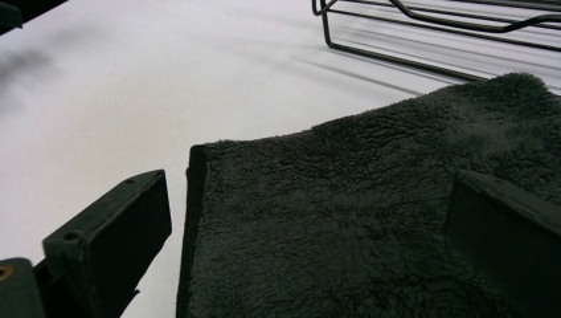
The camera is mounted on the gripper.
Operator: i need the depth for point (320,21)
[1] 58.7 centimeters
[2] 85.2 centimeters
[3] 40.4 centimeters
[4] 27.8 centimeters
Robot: 4
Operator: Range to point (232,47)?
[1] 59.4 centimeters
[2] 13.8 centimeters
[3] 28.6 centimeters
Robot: 3
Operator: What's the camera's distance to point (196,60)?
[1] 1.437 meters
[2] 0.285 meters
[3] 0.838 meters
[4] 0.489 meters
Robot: 2
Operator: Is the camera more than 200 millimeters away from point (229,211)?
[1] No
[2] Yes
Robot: 1
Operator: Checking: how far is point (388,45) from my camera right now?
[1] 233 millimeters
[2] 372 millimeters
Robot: 1
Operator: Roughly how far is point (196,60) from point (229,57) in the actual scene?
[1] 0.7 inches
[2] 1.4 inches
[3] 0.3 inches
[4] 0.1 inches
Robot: 2
